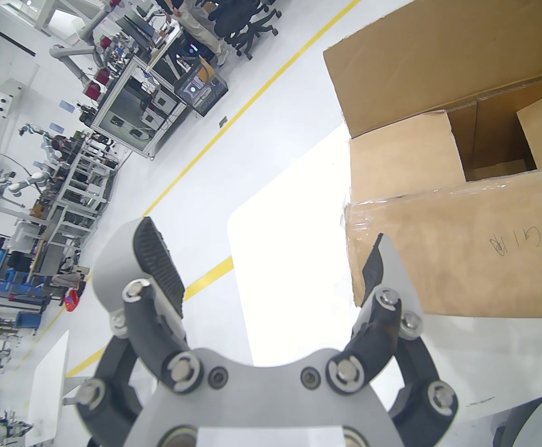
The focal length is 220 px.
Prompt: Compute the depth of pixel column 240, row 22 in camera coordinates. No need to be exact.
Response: 2.3m

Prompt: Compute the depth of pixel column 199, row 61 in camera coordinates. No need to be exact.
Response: 2.3m

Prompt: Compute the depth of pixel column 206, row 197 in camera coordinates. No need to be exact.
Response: 2.0m

